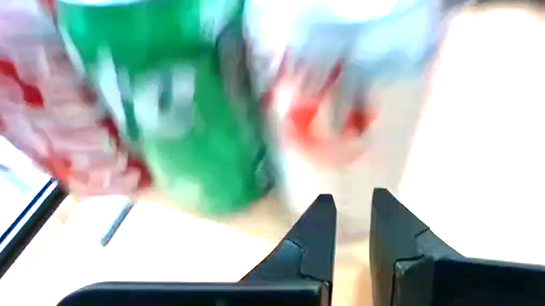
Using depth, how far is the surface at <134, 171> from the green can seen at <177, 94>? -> ~8.2 centimeters
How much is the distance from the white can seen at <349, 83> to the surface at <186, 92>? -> The distance is about 5.6 centimeters.
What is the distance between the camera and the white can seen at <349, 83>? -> 8.6 centimeters, roughly.
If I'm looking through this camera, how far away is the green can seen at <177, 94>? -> 11.5 centimeters or so.
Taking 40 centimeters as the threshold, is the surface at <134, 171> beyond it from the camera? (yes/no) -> no
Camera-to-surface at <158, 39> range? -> Around 10.1 centimeters.
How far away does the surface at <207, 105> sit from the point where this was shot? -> Roughly 12.1 centimeters from the viewpoint.
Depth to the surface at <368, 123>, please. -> I'd estimate 9.7 centimeters.
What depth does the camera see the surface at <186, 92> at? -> 11.6 centimeters or so.
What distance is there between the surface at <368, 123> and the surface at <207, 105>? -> Best guess: 5.5 centimeters.
